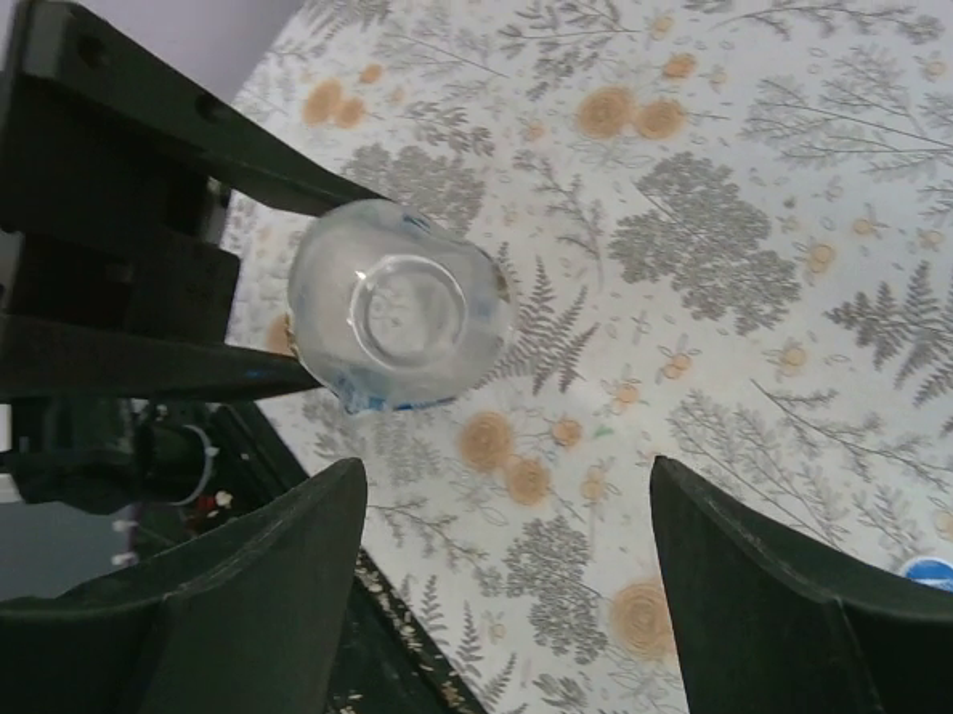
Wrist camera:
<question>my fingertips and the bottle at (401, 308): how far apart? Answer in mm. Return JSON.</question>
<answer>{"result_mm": 61}</answer>
